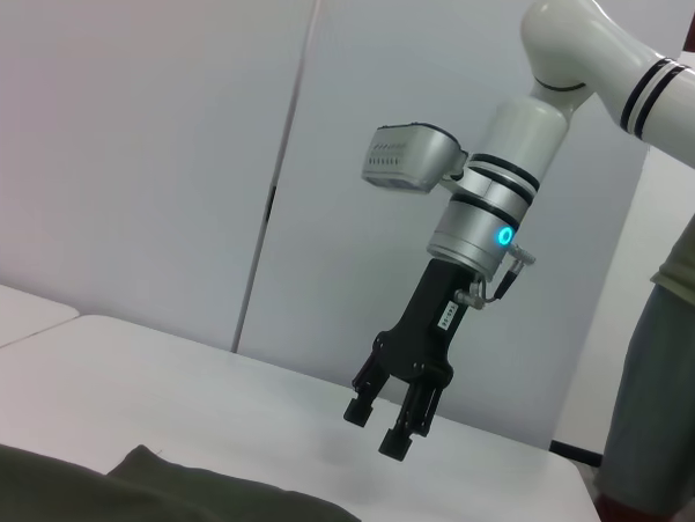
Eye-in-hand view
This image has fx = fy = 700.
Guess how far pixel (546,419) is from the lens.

81.2 cm

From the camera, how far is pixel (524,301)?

79.4 cm

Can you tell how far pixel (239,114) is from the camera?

79.4 cm

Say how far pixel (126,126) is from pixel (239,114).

13.5 cm

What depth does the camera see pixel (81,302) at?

85.3 cm

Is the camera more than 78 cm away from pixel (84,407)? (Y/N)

N

